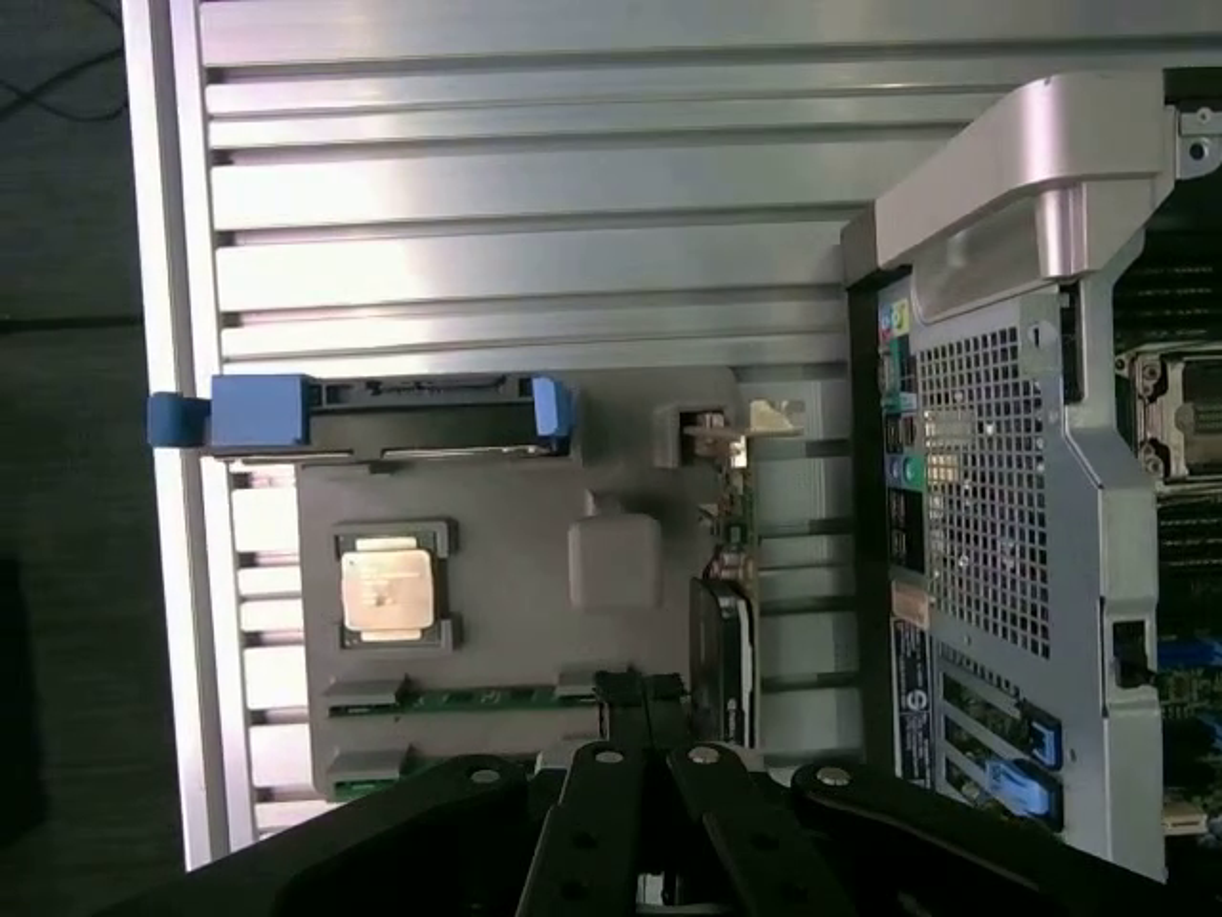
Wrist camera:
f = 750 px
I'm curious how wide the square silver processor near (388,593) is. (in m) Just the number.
0.044
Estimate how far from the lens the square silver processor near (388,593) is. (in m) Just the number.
0.356
